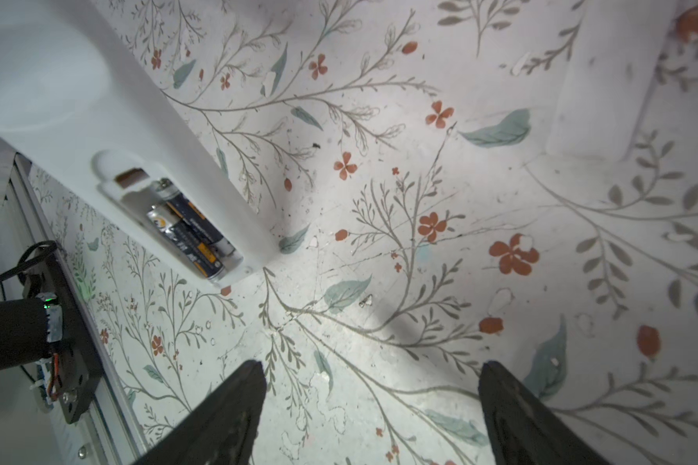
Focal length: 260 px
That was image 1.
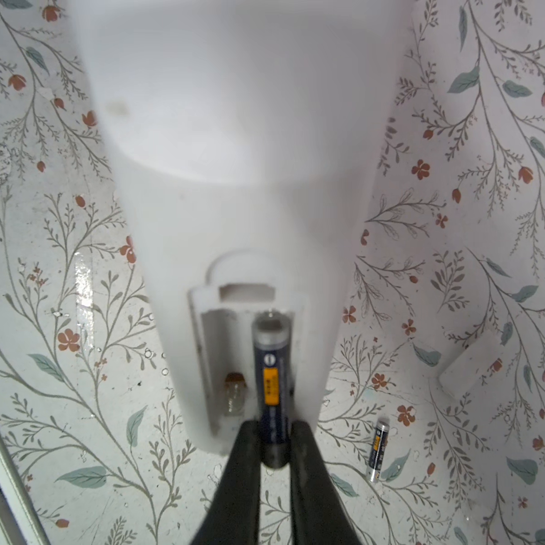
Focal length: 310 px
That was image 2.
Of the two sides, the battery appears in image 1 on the left.
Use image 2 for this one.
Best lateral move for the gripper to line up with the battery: right.
